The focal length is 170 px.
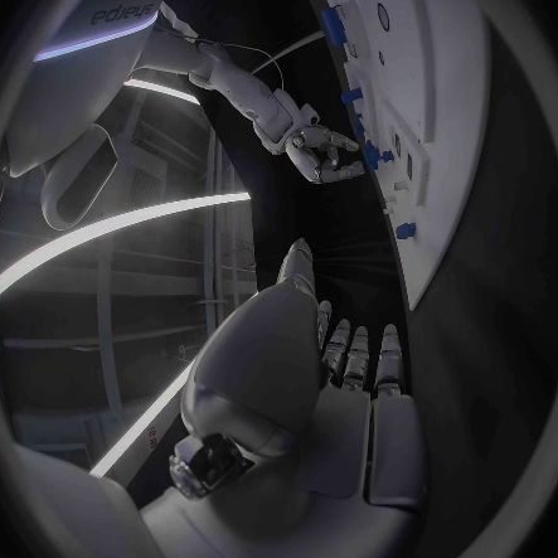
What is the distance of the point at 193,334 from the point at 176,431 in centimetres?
177.0

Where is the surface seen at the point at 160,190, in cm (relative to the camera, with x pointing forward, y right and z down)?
(216.4, -182.3, -107.3)

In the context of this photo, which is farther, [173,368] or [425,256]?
[173,368]

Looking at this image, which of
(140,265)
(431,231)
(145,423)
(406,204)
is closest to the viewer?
(431,231)

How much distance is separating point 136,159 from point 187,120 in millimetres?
1329

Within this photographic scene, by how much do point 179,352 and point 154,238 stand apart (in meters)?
1.237

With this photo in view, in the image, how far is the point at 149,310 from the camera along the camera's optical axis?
1.749 m

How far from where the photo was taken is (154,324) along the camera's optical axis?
1.786 m

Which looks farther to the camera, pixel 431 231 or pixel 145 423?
pixel 145 423

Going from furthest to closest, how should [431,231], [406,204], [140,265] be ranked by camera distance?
[140,265] > [406,204] > [431,231]

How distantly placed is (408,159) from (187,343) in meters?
2.589

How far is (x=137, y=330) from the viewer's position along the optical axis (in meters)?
1.601

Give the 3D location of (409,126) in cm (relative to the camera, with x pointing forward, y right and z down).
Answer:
(9.7, 10.9, -10.1)

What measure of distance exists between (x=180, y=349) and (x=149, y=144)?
250.1 centimetres

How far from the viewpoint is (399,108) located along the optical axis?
0.101 metres

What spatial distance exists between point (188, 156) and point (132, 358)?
2730mm

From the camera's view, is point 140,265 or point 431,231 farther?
point 140,265

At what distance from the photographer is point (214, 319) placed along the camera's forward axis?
2389 mm

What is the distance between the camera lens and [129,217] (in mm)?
1073

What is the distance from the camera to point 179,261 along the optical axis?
218.6 cm

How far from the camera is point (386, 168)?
21.9 centimetres

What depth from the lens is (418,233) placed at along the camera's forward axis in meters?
0.143

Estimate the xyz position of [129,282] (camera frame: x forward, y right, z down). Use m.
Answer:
(1.484, -1.644, 0.045)
